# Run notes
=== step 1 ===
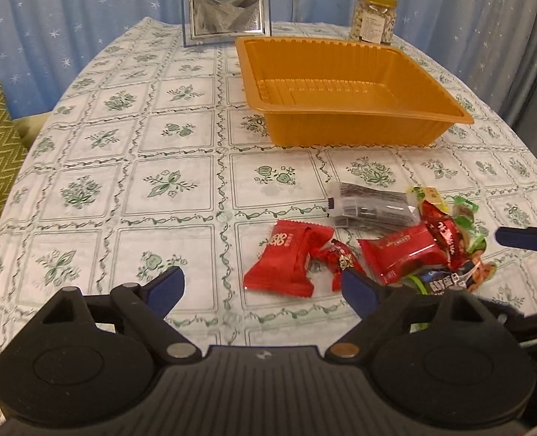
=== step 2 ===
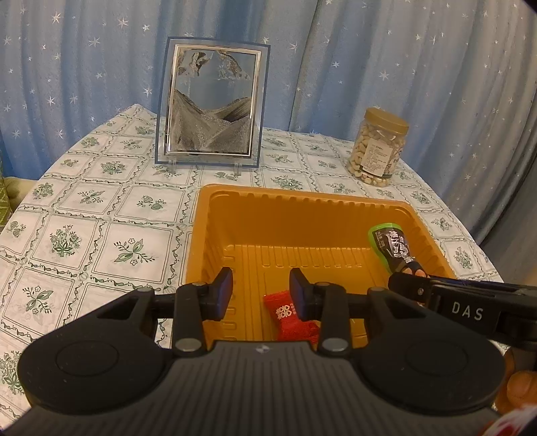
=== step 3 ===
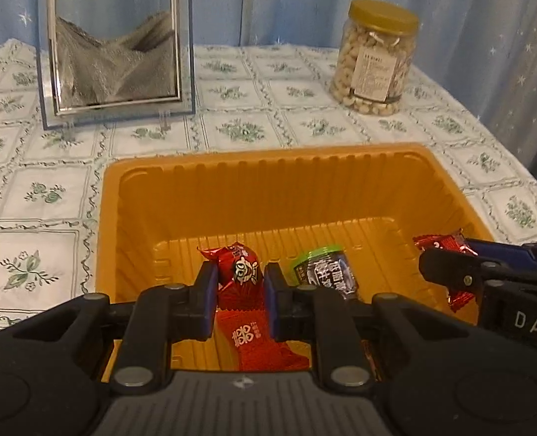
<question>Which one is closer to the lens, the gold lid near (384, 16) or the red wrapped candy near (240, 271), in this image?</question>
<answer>the red wrapped candy</answer>
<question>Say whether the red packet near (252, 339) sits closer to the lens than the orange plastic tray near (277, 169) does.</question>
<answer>yep</answer>
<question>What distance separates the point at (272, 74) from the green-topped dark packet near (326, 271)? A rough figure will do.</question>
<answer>approx. 364 millimeters</answer>
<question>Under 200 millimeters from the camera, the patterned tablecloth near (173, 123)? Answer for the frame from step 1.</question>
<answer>nope</answer>
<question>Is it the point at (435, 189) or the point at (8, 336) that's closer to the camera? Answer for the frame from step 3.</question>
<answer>the point at (8, 336)</answer>
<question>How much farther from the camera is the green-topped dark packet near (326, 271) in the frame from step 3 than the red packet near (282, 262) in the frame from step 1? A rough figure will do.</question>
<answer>80 millimeters</answer>
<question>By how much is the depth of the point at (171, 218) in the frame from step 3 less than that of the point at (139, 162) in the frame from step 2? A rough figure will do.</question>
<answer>112 millimeters</answer>
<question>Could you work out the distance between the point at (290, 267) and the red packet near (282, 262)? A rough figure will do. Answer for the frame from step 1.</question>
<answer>approx. 7 millimeters</answer>
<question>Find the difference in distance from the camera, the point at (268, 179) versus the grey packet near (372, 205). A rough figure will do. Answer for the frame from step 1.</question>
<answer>approx. 41 millimeters</answer>
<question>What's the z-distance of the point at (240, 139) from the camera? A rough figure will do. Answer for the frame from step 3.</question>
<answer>approx. 393 millimeters</answer>
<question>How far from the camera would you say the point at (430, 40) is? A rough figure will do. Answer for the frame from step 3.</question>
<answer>approx. 771 millimeters</answer>
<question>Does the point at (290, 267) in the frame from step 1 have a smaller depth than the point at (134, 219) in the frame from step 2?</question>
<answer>yep</answer>
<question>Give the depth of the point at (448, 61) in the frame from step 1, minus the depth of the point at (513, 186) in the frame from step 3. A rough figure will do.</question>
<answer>378 millimeters</answer>
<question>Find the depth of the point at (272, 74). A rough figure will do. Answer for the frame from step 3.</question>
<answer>approx. 523 millimeters</answer>
